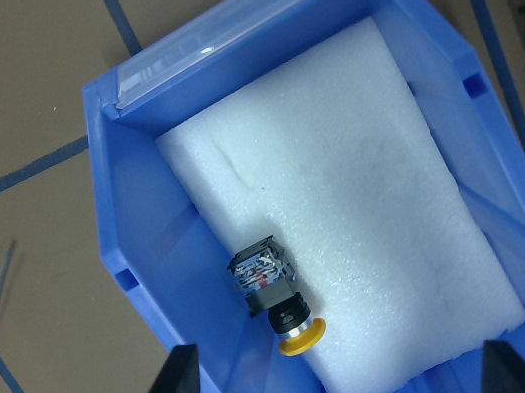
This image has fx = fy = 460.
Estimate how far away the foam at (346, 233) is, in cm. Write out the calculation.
Physical size ≈ 25.3 cm
Edges: (262, 77), (421, 371)
Size in the image = √((421 − 262)² + (371 − 77)²) = 334 px
Depth = focal length × physical size ÷ size in the image = 460 × 25.3 ÷ 334 = 34.8 cm
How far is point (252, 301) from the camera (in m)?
0.314
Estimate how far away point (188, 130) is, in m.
0.322
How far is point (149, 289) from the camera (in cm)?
23.2
